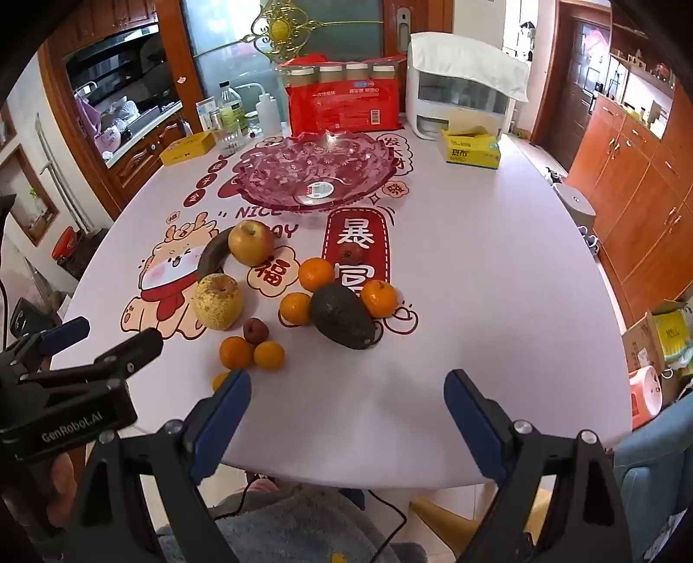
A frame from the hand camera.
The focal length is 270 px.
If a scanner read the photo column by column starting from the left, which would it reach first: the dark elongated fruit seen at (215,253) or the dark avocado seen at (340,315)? the dark elongated fruit
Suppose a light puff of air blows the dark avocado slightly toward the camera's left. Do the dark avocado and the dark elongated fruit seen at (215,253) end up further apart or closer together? closer together
